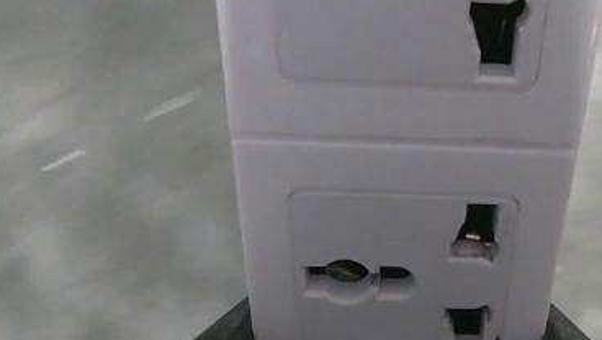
I'd like the distance from the camera to the white power strip at [408, 156]. Answer in centimeters.
9.6 cm.
Okay, the surface at [547, 93] versus the surface at [156, 236]: which one's closer to the camera?
The surface at [547, 93].
Am I right that the surface at [159, 12] is closer to the camera than the surface at [267, 72], or not? True or false?
False.
what's the real distance the surface at [156, 236] to the white power strip at [408, 156]
Answer in centimeters.
6.9 cm.
What's the camera depth reading for the surface at [478, 239] in centimeters?
10.3 cm.
